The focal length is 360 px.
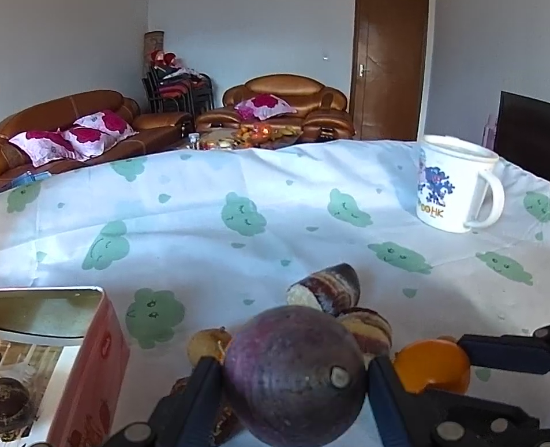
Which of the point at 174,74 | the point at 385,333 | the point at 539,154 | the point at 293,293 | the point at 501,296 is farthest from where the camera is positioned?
the point at 174,74

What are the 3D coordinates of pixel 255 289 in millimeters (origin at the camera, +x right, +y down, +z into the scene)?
(-15, 50, 267)

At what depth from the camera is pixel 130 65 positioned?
12.223 ft

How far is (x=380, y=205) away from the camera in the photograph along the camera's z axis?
1.380 feet

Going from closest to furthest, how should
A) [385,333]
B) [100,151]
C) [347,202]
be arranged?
[385,333] < [347,202] < [100,151]

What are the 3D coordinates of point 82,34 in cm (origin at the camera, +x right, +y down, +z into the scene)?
(-194.1, -198.2, 281.7)

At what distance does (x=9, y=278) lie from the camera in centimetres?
27.6

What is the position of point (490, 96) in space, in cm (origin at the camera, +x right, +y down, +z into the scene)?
(175.2, -113.4, 242.1)

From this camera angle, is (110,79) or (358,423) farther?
(110,79)

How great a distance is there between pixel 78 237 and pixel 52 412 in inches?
8.16

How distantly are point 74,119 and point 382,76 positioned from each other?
3348 millimetres

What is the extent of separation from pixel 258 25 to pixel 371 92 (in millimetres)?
1589

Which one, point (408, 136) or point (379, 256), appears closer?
point (379, 256)

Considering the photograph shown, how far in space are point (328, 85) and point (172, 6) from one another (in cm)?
226.0

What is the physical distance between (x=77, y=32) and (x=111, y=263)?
11.925ft

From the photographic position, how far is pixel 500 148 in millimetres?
1673

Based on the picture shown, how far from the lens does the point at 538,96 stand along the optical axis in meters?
1.760

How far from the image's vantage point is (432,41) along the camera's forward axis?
11.755 ft

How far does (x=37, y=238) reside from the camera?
31.0 cm

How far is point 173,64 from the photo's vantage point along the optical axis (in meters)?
3.877

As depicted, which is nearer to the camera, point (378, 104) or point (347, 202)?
point (347, 202)

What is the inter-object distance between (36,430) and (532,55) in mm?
2811

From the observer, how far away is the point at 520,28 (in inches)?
71.87
